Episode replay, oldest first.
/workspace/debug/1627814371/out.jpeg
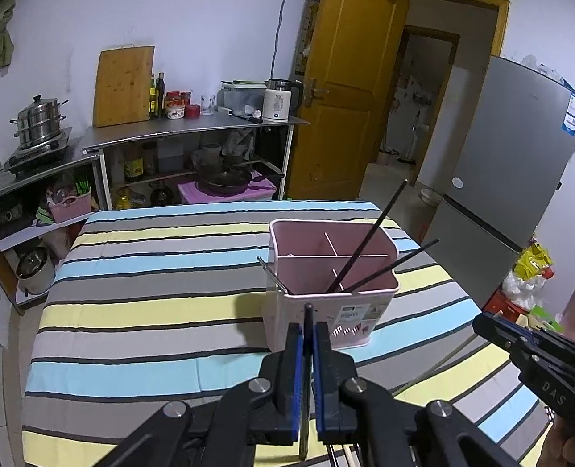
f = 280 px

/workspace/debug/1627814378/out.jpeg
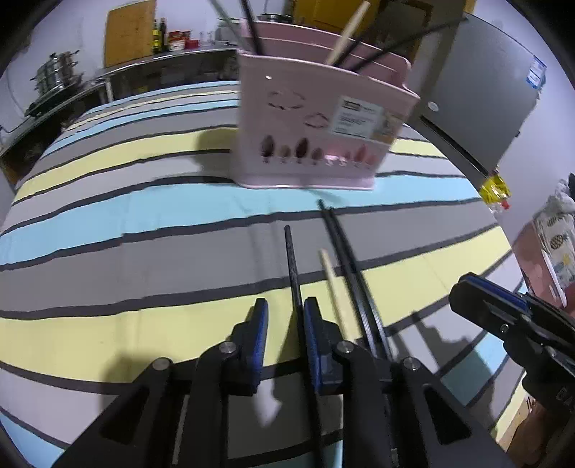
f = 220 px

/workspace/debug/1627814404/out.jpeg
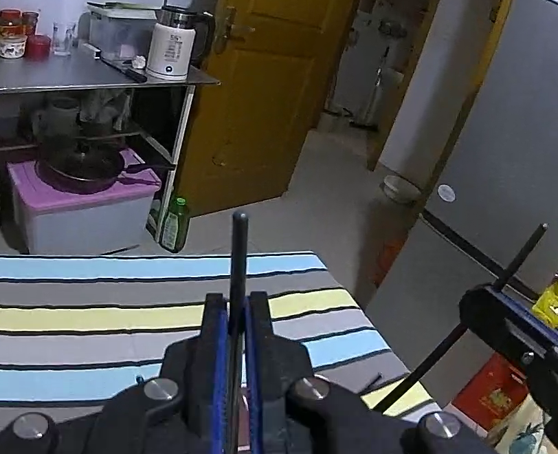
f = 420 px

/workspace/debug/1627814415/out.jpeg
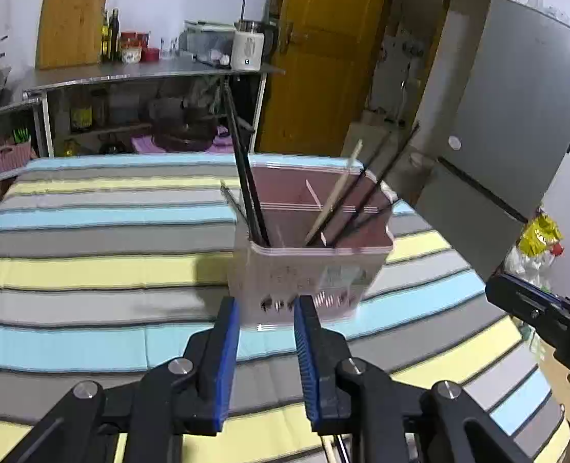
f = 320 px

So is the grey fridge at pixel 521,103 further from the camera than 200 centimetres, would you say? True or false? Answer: False
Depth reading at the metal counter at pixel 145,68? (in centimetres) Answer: 109.4
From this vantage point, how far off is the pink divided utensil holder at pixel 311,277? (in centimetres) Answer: 29.1
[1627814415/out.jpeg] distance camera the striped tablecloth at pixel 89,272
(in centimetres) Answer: 31.2
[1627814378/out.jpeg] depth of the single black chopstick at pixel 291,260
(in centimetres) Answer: 14.9
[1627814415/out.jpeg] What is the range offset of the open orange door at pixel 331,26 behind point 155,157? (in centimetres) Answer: 97.3
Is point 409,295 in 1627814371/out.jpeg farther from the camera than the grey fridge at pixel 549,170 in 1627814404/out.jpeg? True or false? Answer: False
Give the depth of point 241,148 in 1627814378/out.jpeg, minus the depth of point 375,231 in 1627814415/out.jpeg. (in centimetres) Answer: -16.6
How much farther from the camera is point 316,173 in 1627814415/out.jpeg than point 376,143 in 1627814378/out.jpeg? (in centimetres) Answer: 16.4
